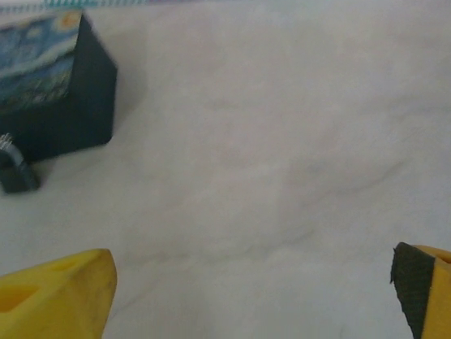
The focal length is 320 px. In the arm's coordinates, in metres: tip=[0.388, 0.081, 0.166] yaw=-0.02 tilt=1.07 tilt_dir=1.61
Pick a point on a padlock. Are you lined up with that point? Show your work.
Padlock: at (14, 172)
Going straight down, the gripper lands at: (281, 324)
Gap right in the image ~ -0.236 m
Gap up in the image ~ 0.121 m
Image right, in the arm's axes = (cos(yaw), sin(yaw)) = (cos(-0.02), sin(-0.02)) = (1.000, -0.020)
Image up, in the arm's axes = (-sin(yaw), cos(yaw)) = (0.020, 1.000)
Move = gap right * image right + gap up * image up = -0.236 * (1.000, -0.020) + 0.121 * (0.020, 1.000) = (-0.234, 0.126) m
Goal = tip + move = (0.388, 0.081) + (-0.234, 0.126) = (0.154, 0.207) m
Length of the move = sqrt((-0.234)**2 + 0.126**2) = 0.266 m
Lined up (within 0.02 m)? 0.266 >= 0.02, so no
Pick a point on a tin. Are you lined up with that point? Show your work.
Tin: at (47, 83)
Going straight down, the gripper lands at: (281, 324)
Gap right in the image ~ -0.186 m
Gap up in the image ~ 0.174 m
Image right, in the arm's axes = (cos(yaw), sin(yaw)) = (cos(-0.02), sin(-0.02)) = (1.000, -0.020)
Image up, in the arm's axes = (-sin(yaw), cos(yaw)) = (0.020, 1.000)
Move = gap right * image right + gap up * image up = -0.186 * (1.000, -0.020) + 0.174 * (0.020, 1.000) = (-0.183, 0.178) m
Goal = tip + move = (0.388, 0.081) + (-0.183, 0.178) = (0.205, 0.259) m
Length of the move = sqrt((-0.183)**2 + 0.178**2) = 0.255 m
Lined up (within 0.02 m)? 0.255 >= 0.02, so no
